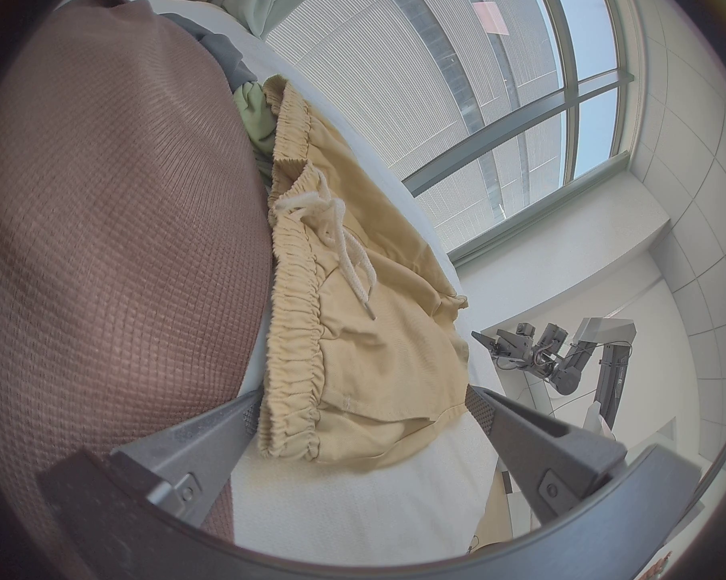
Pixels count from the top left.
**Question:** Find the depth of the point at (450, 326).
[1] 83.8 centimetres
[2] 43.2 centimetres
**Answer:** 2

**Question:** Find the depth of the point at (212, 310).
[1] 2.9 centimetres
[2] 13.4 centimetres
[3] 6.2 centimetres
**Answer:** 3

**Question:** Find the depth of the point at (287, 260).
[1] 5.5 centimetres
[2] 10.6 centimetres
**Answer:** 2

**Question:** Find the depth of the point at (517, 243).
[1] 127.0 centimetres
[2] 178.9 centimetres
**Answer:** 2

**Question:** Find the depth of the point at (280, 377).
[1] 13.2 centimetres
[2] 8.1 centimetres
[3] 21.6 centimetres
**Answer:** 2

**Question:** Find the depth of the point at (493, 160).
[1] 272.4 centimetres
[2] 127.1 centimetres
[3] 59.3 centimetres
[4] 27.7 centimetres
**Answer:** 2

**Question:** Is the point at (388, 407) more than 6 centimetres from where the picture was taken?
[1] No
[2] Yes
**Answer:** 2

**Question:** Distance of the point at (493, 160) relative to the point at (287, 260)?
[1] 185.0 centimetres
[2] 357.0 centimetres
**Answer:** 1

